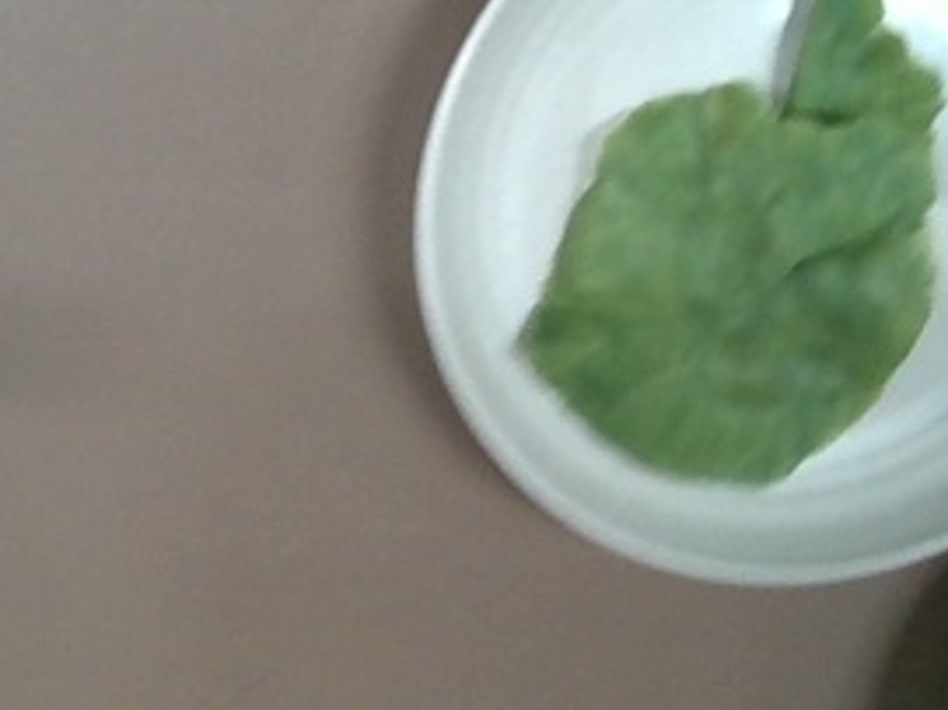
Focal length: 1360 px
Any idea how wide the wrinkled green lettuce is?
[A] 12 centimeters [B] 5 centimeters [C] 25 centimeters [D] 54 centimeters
A
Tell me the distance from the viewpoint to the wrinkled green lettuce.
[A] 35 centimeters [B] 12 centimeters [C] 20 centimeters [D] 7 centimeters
A
